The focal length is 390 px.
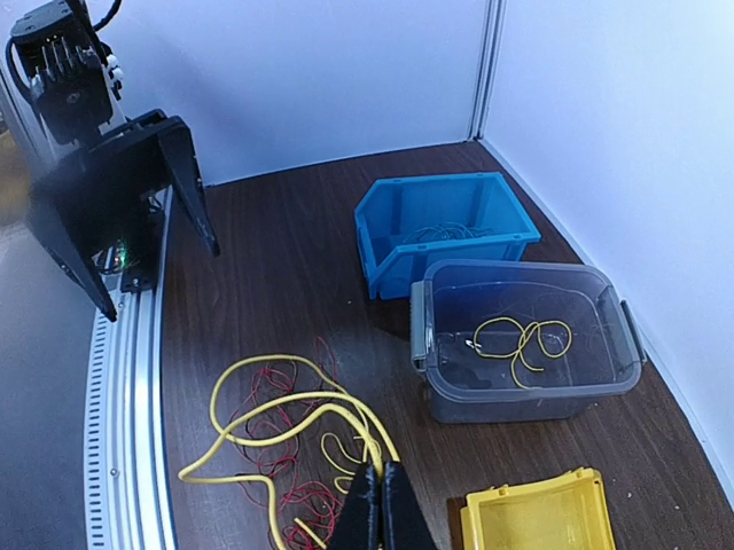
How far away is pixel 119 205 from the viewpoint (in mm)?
210

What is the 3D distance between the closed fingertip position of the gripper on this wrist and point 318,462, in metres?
0.37

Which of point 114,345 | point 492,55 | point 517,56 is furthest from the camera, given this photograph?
point 492,55

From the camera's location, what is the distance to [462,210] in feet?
2.07

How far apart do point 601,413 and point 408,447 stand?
0.27 meters

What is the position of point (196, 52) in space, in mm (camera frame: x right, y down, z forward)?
(-322, -402, 583)

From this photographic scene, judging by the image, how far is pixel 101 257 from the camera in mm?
613

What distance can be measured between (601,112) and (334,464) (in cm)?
65.3

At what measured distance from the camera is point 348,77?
72.6cm

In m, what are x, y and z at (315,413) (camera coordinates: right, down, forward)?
(-0.067, 0.167, 0.439)

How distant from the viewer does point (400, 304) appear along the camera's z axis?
56.1 centimetres

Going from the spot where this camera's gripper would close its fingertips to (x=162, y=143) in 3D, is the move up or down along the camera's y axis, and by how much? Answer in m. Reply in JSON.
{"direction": "up", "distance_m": 0.128}

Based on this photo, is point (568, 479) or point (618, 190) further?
point (618, 190)

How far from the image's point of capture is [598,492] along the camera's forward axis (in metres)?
0.34

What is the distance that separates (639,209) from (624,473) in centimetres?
39.2

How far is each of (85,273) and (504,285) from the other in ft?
1.40

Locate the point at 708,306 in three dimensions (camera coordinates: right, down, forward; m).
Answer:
(0.474, 0.048, 0.406)

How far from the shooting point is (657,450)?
39.7 cm

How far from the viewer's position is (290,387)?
47.4cm

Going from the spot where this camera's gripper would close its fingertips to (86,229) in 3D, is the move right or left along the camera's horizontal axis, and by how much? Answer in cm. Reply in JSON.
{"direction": "left", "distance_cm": 18.2}

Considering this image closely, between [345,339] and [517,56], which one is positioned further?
[517,56]

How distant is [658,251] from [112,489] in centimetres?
83.2

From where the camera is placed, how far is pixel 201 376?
1.561 ft

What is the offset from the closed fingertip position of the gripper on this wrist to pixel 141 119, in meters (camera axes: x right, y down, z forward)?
(-0.143, -0.148, 0.105)

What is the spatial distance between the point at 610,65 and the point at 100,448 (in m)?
0.93

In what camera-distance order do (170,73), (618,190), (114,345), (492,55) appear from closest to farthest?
(114,345)
(618,190)
(170,73)
(492,55)

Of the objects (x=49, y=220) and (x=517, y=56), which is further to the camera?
(x=517, y=56)
